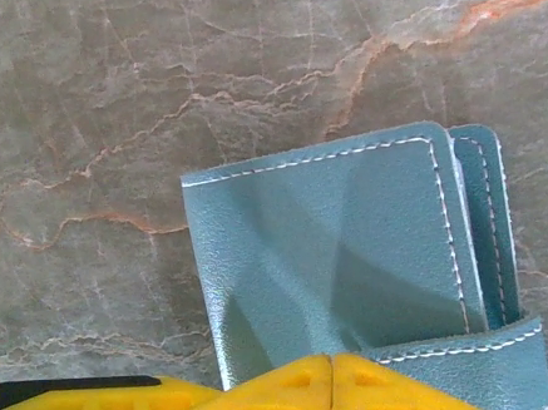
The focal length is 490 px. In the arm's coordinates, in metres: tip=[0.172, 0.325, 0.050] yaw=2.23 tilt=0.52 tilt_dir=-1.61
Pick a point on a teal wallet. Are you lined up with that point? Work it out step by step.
Teal wallet: at (368, 243)
Going straight down, the gripper lands at: (367, 344)
Offset right in the image: about 0.000 m
Offset up in the image: about 0.023 m
Image right, in the arm's axes = (cos(yaw), sin(yaw)) = (cos(2.23), sin(2.23)) = (-0.612, 0.790)
Image up, in the arm's axes = (-sin(yaw), cos(yaw)) = (-0.790, -0.612)
Move = offset right * image right + offset up * image up = 0.000 * (-0.612, 0.790) + 0.023 * (-0.790, -0.612) = (-0.018, -0.014) m
New position = tip + move = (0.172, 0.325) + (-0.018, -0.014) = (0.154, 0.311) m
Length of the move = sqrt((-0.018)^2 + (-0.014)^2) = 0.023 m
Lined up (within 0.02 m)? 0.023 >= 0.02, so no
